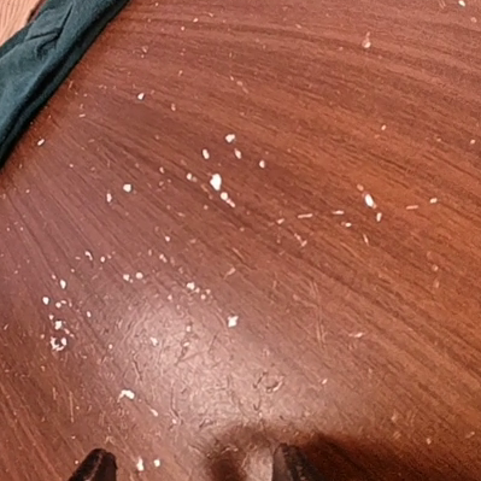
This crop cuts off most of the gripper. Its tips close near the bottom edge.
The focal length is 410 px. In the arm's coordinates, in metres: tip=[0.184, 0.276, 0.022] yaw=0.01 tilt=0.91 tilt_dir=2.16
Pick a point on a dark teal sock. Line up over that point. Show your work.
Dark teal sock: pixel (21, 76)
Where the gripper would land: (226, 459)
Offset right in the image: about -0.120 m
Offset up in the image: about 0.191 m
Image right, in the arm's axes = (cos(yaw), sin(yaw)) = (cos(0.01), sin(0.01)) = (1.000, 0.010)
Image up, in the arm's axes = (-sin(yaw), cos(yaw)) = (-0.010, 1.000)
Move = offset right * image right + offset up * image up = -0.120 * (1.000, 0.010) + 0.191 * (-0.010, 1.000) = (-0.122, 0.190) m
Goal = tip + move = (0.184, 0.276) + (-0.122, 0.190) = (0.062, 0.466) m
Distance to move = sqrt((-0.122)^2 + 0.190^2) = 0.226 m
Already lined up (within 0.02 m)? 0.226 >= 0.02, so no
